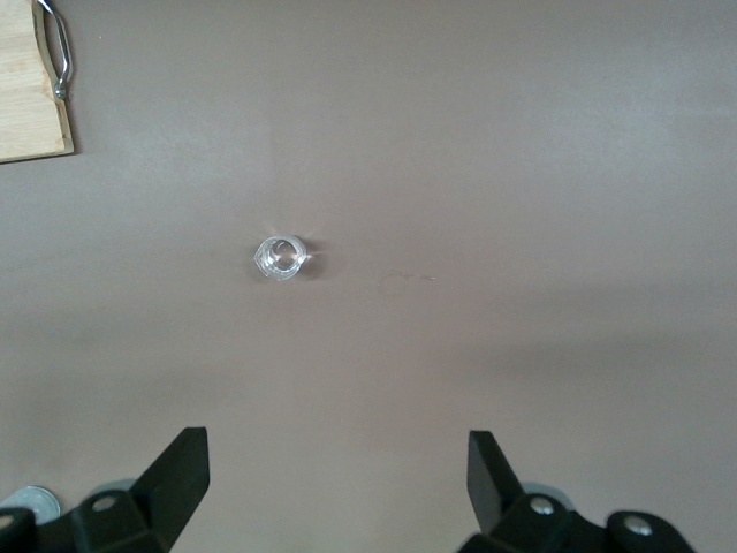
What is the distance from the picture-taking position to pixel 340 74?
0.51 metres

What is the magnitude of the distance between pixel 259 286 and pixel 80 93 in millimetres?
310

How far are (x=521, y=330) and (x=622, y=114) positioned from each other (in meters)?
0.28

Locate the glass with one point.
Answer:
(278, 259)

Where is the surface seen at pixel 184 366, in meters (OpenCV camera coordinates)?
(-0.244, 0.116, 0.581)

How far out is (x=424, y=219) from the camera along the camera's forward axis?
540 mm

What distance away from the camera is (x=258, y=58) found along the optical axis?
0.51 m

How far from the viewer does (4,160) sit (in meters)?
0.54

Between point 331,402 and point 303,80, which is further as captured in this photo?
point 331,402

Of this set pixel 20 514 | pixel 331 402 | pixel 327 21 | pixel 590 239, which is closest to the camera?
pixel 20 514

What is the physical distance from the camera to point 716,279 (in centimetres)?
54.3

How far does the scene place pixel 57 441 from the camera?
0.60 m

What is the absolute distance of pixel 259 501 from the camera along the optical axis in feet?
2.01

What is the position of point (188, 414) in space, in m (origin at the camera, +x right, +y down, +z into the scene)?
(-0.245, 0.181, 0.592)

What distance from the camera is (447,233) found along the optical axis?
0.54m

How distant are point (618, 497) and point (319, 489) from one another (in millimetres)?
406

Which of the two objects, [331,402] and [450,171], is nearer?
[450,171]

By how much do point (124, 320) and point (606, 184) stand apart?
62.3 centimetres
